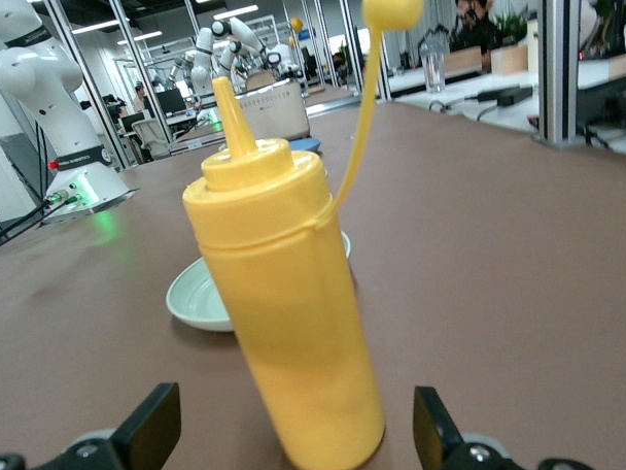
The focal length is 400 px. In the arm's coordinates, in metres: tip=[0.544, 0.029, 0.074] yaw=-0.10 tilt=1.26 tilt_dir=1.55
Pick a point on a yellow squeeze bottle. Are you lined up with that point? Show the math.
Yellow squeeze bottle: at (288, 308)
Spot straight below the gripper: below the image
Gap right in the image ≈ 0.002 m
Gap up in the image ≈ 0.016 m
Image right, in the arm's axes = (cos(yaw), sin(yaw)) = (cos(-0.10), sin(-0.10)) = (0.995, -0.100)
Image up, in the arm's axes = (-sin(yaw), cos(yaw)) = (0.100, 0.995)
Move = gap right × image right + gap up × image up = 0.002 × (0.995, -0.100) + 0.016 × (0.100, 0.995) = (0.004, 0.016) m
New position = tip + move = (0.544, 0.029) + (0.004, 0.016) = (0.548, 0.045) m
Length of the move = √(0.004² + 0.016²) = 0.016 m
Lined up (within 0.02 m)? 0.016 < 0.02, so yes
